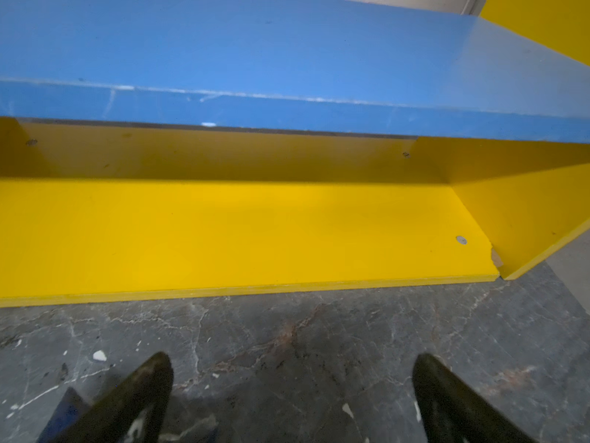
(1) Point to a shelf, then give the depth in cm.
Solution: column 223, row 230, 21.6cm
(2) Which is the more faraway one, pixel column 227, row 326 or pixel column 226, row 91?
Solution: Pixel column 227, row 326
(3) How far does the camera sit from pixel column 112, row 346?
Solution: 16.3cm
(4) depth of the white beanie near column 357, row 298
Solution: No white beanie visible
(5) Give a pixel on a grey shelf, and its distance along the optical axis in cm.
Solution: Not found
